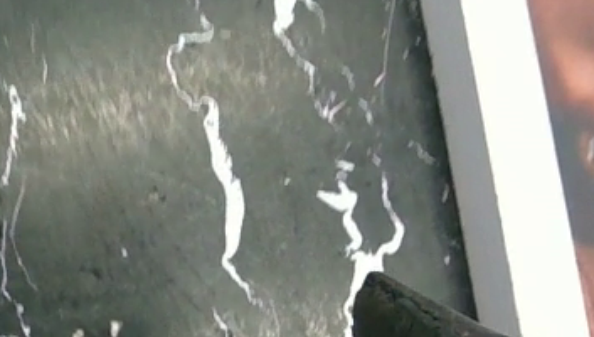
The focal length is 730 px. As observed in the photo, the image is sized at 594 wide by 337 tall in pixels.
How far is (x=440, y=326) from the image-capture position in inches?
4.59

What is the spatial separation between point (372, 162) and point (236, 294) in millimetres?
62

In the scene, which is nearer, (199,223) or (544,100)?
(199,223)

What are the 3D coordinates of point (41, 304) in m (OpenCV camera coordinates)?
(-0.072, 0.038, 0.196)

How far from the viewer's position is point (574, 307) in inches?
10.25

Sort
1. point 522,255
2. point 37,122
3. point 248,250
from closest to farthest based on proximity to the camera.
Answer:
1. point 37,122
2. point 248,250
3. point 522,255

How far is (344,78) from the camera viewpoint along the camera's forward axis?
0.24 meters

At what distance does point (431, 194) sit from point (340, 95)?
0.150 feet

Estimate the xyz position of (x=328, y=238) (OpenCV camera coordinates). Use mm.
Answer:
(9, 22, 236)

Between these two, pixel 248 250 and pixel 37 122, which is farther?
pixel 248 250

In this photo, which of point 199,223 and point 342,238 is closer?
point 199,223

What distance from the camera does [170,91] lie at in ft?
0.71

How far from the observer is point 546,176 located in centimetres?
26.1

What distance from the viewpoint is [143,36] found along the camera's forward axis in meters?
0.21

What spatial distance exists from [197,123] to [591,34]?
14.5cm

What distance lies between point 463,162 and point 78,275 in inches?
5.14

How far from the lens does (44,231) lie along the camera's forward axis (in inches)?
7.77

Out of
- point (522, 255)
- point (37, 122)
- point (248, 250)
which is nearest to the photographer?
point (37, 122)

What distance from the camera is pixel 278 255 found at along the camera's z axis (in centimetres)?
22.8

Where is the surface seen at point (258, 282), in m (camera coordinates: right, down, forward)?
(-0.012, 0.035, 0.225)

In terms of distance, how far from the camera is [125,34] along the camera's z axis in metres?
0.21

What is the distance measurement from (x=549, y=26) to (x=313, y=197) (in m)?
0.10

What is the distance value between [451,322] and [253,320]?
113 mm
